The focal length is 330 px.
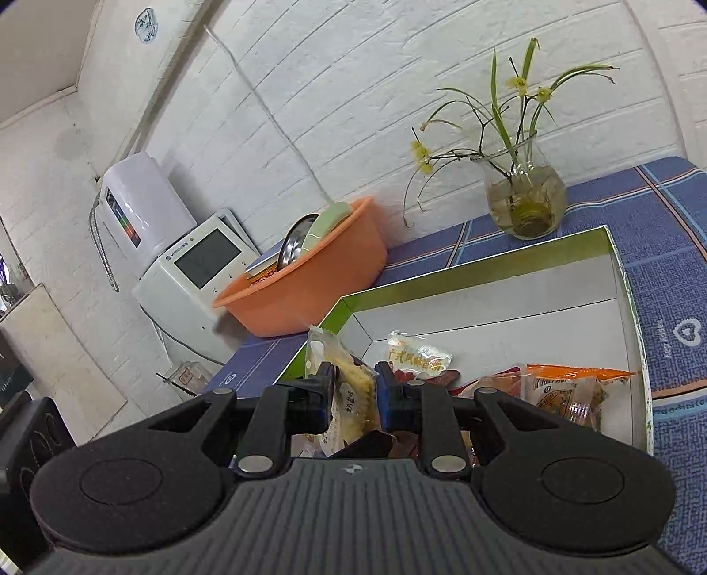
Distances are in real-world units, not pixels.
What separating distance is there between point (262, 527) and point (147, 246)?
2.795ft

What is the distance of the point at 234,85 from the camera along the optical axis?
57.0 cm

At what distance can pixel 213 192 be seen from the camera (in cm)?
80.1

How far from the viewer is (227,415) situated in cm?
8.1

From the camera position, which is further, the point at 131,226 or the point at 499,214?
the point at 131,226

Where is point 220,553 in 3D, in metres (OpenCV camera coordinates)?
(-0.018, 0.036, 0.031)

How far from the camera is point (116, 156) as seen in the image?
82.9 centimetres

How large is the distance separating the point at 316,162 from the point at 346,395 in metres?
0.56

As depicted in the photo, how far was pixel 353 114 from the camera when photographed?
51.5 cm

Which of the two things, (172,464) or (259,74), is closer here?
(172,464)

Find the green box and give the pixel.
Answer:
(619,283)

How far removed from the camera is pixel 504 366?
0.771 ft

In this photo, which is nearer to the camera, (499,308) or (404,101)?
(499,308)

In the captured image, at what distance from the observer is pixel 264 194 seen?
723 millimetres

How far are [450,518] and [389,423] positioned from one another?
57 millimetres

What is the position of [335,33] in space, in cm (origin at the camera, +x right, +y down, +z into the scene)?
(-3.3, -42.3, 42.9)

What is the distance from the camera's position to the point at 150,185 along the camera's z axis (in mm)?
699

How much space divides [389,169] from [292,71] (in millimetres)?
261
